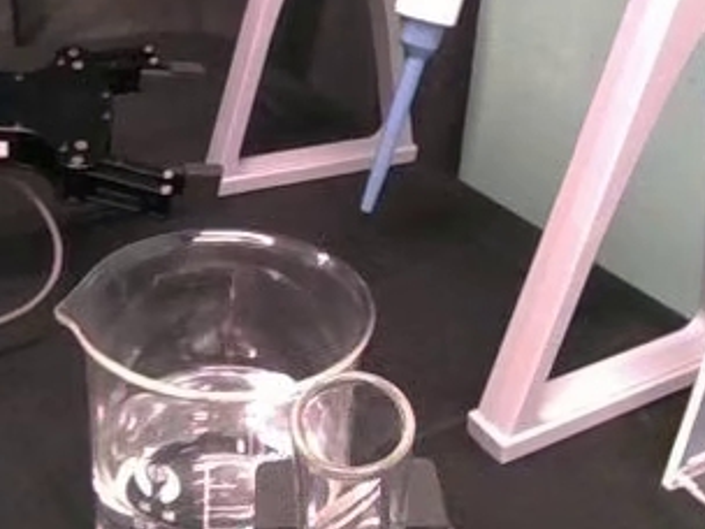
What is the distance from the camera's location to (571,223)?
37.5 centimetres

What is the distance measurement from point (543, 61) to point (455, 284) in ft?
1.587

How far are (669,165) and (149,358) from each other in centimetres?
65.8

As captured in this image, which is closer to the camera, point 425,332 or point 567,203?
point 567,203

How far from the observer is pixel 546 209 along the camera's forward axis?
1.004 m

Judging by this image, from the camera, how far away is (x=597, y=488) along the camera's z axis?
41.1 centimetres

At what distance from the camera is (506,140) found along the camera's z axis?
1029 millimetres

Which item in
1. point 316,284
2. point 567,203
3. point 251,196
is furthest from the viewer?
point 251,196

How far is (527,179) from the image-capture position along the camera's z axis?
40.14 inches

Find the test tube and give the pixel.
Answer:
[349, 481]

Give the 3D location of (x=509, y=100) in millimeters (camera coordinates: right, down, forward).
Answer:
(170, -180, 1007)

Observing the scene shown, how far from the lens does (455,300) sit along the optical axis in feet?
1.737

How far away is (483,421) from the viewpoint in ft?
1.387

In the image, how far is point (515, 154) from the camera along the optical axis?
102.2 centimetres

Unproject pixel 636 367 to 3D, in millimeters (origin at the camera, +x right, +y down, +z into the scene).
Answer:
(138, 50, 465)

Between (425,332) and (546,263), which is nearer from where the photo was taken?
(546,263)

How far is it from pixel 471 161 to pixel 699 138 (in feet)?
1.004

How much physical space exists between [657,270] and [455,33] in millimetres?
314
